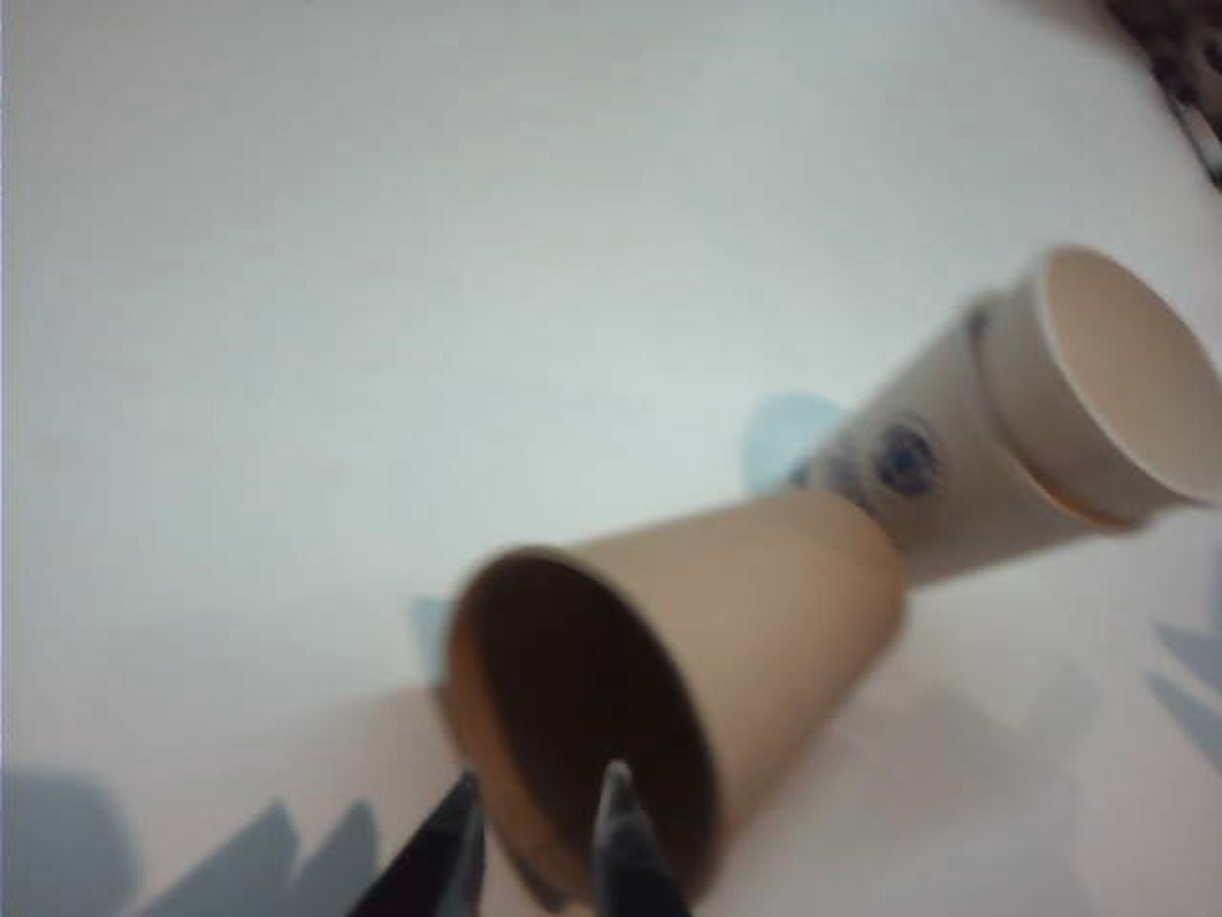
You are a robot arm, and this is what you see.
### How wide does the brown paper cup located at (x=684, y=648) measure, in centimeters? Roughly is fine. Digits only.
6

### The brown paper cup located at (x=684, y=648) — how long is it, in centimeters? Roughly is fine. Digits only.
9

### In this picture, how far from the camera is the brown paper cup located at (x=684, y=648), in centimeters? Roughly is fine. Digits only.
15

